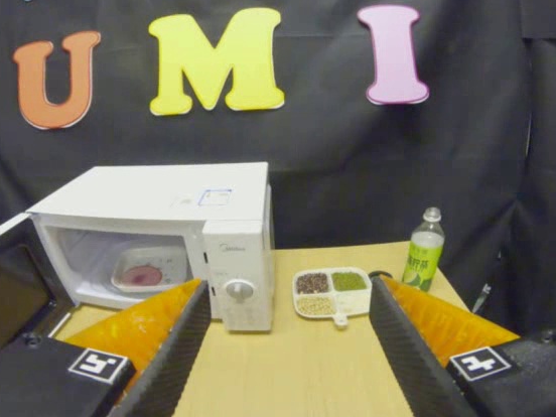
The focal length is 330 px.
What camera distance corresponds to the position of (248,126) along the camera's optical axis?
0.797 metres

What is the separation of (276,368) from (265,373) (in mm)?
20

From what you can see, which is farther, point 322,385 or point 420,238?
point 420,238

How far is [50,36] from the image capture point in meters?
0.633

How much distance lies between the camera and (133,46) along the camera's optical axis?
0.671 metres

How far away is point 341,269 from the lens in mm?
688

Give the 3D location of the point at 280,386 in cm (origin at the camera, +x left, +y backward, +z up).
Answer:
(-0.3, -42.5, -31.2)

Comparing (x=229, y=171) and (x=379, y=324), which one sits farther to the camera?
(x=229, y=171)

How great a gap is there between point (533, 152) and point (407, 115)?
41.8 centimetres

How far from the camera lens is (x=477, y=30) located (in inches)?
24.43

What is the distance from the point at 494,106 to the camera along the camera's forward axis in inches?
27.71

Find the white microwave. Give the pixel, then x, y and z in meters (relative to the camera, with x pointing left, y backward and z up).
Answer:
(164,192), at (0.199, -0.544, 0.027)

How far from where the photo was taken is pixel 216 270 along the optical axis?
1.490 ft

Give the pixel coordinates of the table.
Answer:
[275, 414]

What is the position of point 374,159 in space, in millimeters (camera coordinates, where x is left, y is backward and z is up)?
(-255, -816, 141)

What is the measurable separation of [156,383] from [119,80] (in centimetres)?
85.5

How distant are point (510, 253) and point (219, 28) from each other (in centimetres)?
117.2

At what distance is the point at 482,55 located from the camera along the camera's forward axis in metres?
0.651

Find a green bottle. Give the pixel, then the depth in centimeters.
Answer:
(424, 251), 52.2 centimeters
